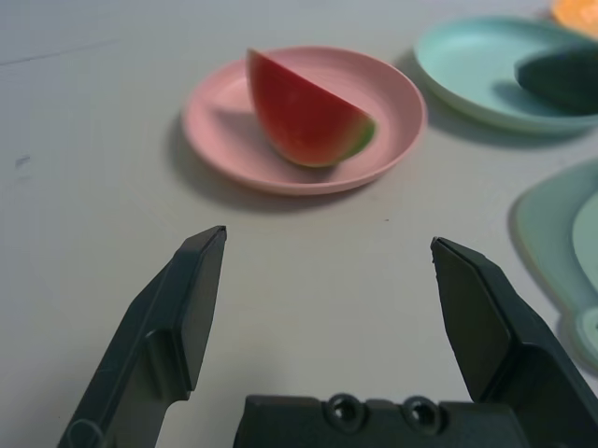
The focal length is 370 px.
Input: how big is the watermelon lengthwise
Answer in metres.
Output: 0.089
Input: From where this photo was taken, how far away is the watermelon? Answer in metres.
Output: 0.245
